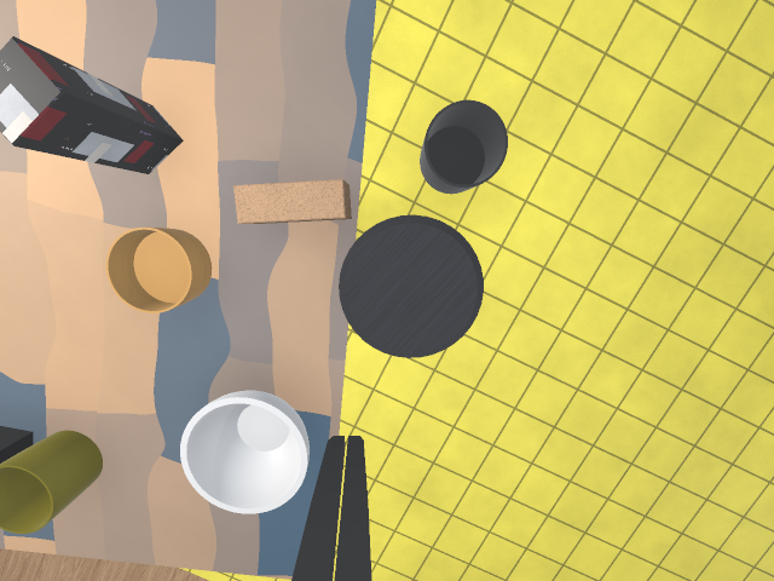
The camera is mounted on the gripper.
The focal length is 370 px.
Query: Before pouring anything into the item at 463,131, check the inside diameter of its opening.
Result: around 2 inches
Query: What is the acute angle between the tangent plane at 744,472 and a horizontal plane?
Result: around 0°
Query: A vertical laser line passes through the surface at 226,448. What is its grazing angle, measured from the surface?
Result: around 39°
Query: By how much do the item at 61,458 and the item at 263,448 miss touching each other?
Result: around 4 inches
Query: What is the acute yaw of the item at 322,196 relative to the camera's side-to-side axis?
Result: around 3°
